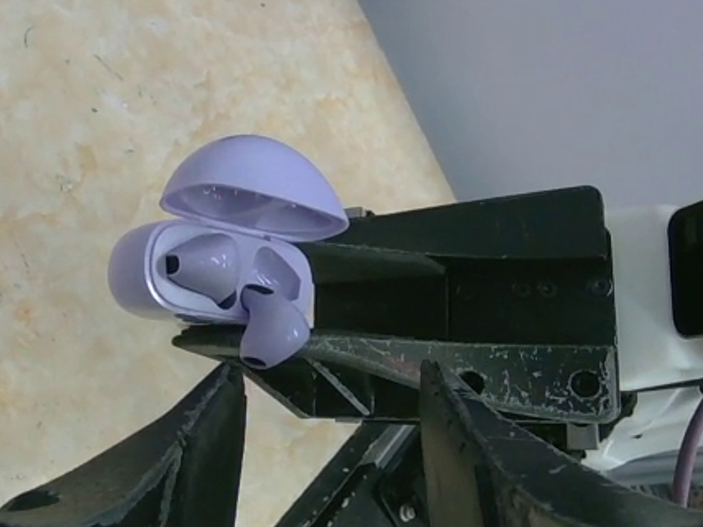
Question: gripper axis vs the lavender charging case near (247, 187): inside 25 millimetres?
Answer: No

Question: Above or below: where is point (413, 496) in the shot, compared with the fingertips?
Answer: Point (413, 496) appears below the fingertips in the shot.

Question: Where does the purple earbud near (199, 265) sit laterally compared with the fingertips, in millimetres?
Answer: Approximately 27 millimetres to the left.

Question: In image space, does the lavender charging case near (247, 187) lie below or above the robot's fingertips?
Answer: The lavender charging case near (247, 187) appears above the robot's fingertips in the picture.

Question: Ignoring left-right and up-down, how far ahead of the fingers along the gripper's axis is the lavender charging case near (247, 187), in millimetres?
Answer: 16 millimetres from the fingertips.

